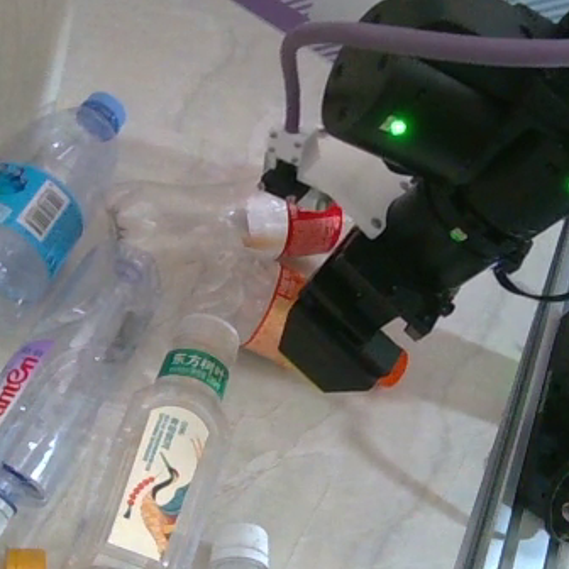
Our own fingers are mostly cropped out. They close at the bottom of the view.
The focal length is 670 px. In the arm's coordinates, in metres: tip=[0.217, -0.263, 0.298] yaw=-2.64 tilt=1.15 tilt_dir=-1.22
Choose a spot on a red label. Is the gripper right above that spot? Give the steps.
Red label: pixel (315, 229)
Going straight down, the gripper lands: below the image
Gap right in the image ≈ 0.116 m
Gap up in the image ≈ 0.291 m
Image right, in the arm's axes = (cos(yaw), sin(yaw)) = (cos(-2.64), sin(-2.64)) = (-0.877, -0.481)
Image up, in the arm's axes = (-sin(yaw), cos(yaw)) = (0.481, -0.877)
Move = gap right × image right + gap up × image up = 0.116 × (-0.877, -0.481) + 0.291 × (0.481, -0.877) = (0.038, -0.311) m
Target = tip + move = (0.217, -0.263) + (0.038, -0.311) = (0.255, -0.574) m
Distance to move = √(0.038² + (-0.311)²) = 0.313 m
Lined up (within 0.02 m)? 0.313 ≥ 0.02, so no
